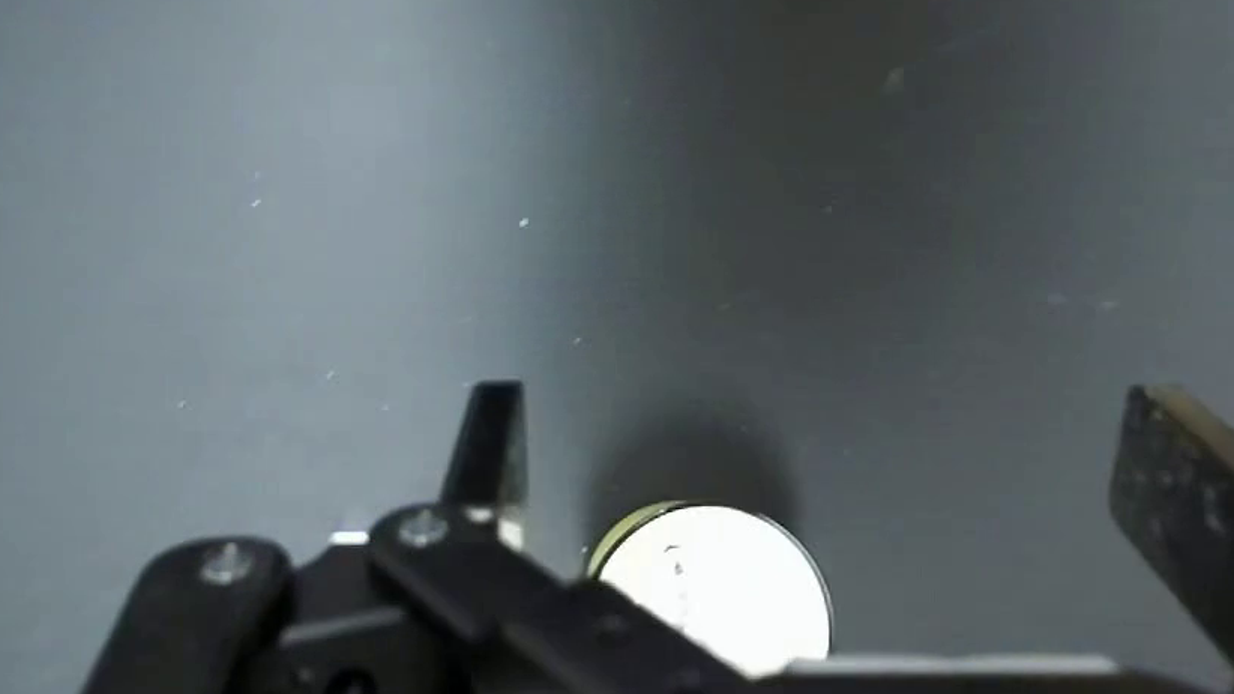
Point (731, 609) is 1.7 inches above the tabletop.
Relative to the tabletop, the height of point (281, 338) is 0.0 inches.
